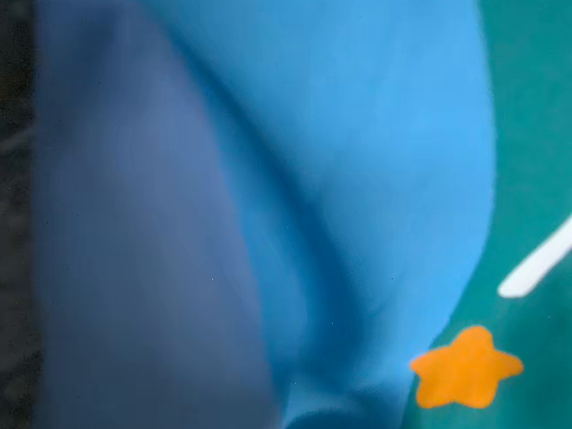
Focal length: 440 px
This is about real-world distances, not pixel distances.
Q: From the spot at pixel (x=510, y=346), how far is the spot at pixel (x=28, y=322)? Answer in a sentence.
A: The spot at pixel (x=28, y=322) lies at a distance from the spot at pixel (x=510, y=346) of about 9.4cm.
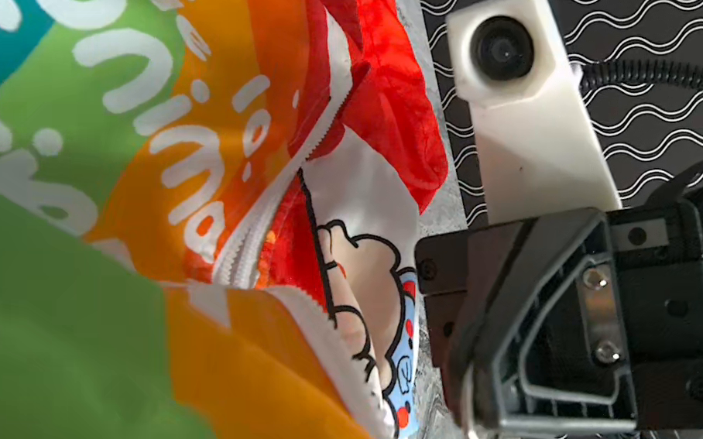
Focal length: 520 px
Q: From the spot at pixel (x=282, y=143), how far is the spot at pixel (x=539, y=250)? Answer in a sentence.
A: The spot at pixel (x=539, y=250) lies at a distance from the spot at pixel (x=282, y=143) of about 12.9cm.
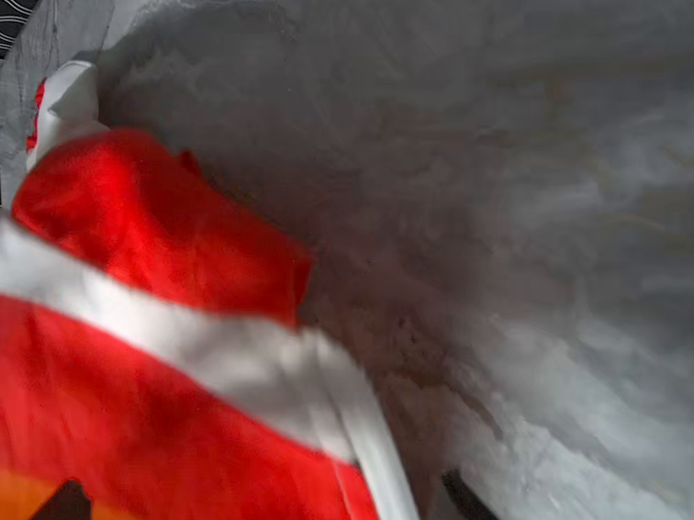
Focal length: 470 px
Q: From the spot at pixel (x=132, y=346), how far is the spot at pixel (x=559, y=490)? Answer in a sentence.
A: The spot at pixel (x=559, y=490) lies at a distance from the spot at pixel (x=132, y=346) of about 12.4cm.
